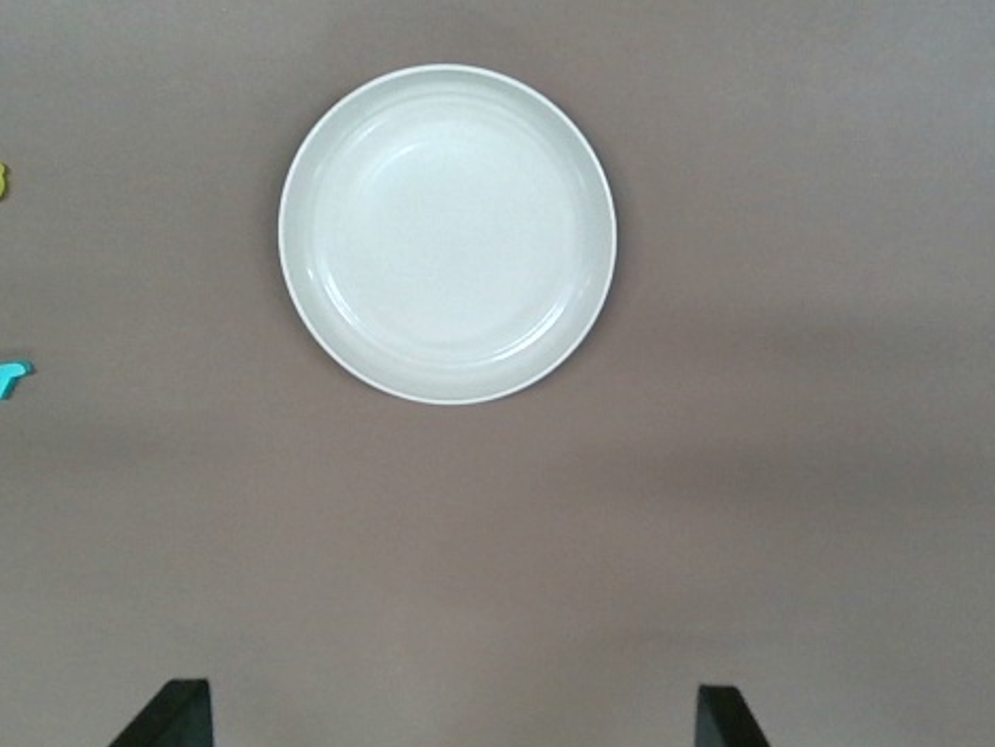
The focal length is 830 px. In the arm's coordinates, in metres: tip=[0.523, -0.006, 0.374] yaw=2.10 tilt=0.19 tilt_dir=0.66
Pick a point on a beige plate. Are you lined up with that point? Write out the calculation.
Beige plate: at (447, 235)
Going straight down, the gripper lands at: (476, 318)
Offset right in the picture ≈ -0.016 m
Offset up in the picture ≈ 0.052 m
Picture right, in the arm's axes = (cos(yaw), sin(yaw)) = (cos(2.10), sin(2.10)) = (-0.505, 0.863)
Picture up, in the arm's axes = (-sin(yaw), cos(yaw)) = (-0.863, -0.505)
Move = offset right · picture right + offset up · picture up = -0.016 · (-0.505, 0.863) + 0.052 · (-0.863, -0.505) = (-0.037, -0.040) m
New position = tip + move = (0.523, -0.006) + (-0.037, -0.040) = (0.486, -0.046) m
Length of the move = √((-0.037)² + (-0.040)²) = 0.054 m
Lined up (within 0.02 m)? 0.054 ≥ 0.02, so no
